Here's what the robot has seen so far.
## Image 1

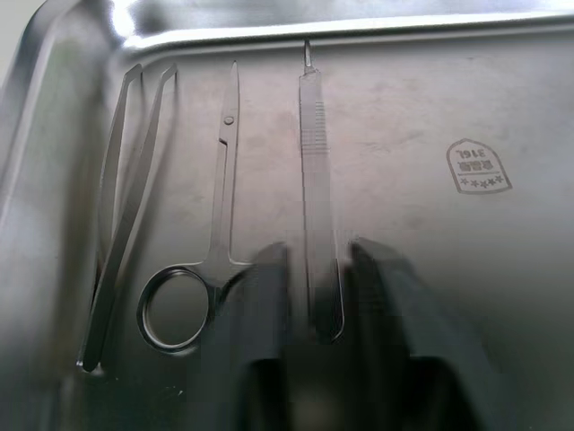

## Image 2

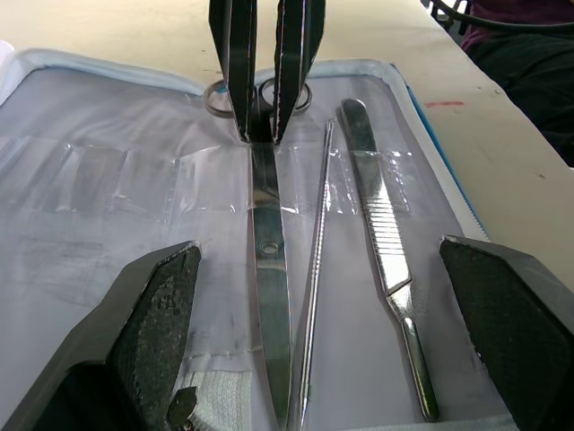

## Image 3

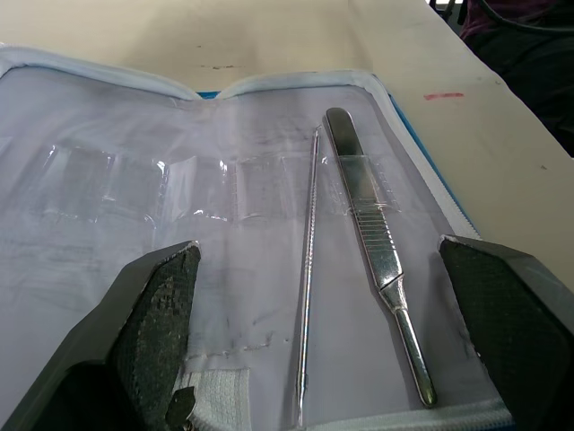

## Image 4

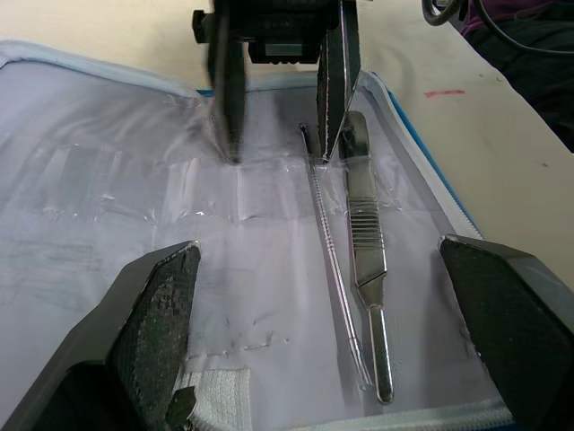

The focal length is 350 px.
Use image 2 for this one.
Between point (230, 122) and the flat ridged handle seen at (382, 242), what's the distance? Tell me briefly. Straight line: 8.1 cm.
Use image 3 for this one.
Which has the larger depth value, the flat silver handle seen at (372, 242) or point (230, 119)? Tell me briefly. I'd go with point (230, 119).
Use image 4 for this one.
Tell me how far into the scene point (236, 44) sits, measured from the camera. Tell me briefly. Point (236, 44) sits about 14.8 cm away.
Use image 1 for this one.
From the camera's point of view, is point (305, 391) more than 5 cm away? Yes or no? yes
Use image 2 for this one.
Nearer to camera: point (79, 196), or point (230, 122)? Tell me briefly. Point (79, 196), it seems.
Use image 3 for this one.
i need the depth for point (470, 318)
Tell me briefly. It's about 8.2 cm away.
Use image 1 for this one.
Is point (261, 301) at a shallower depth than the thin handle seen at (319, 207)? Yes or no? yes
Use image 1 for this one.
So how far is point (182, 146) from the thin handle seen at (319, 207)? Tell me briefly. About 5.5 cm, straight-line.
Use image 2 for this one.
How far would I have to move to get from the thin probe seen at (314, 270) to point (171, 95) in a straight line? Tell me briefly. Roughly 11.3 cm.
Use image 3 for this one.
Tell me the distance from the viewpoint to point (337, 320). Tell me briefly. About 8.7 cm from the camera.
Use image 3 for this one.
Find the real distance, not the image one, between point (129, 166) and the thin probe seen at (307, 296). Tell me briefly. They're about 7.7 cm apart.
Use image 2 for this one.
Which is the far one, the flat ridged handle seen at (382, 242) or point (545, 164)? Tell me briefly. Point (545, 164) is deeper.
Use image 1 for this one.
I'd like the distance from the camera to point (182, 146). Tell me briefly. Approximately 12.8 cm.
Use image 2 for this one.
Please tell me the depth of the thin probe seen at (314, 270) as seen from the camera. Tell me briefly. Depth: 9.9 cm.
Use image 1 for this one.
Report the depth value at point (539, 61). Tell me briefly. It's about 14.0 cm away.
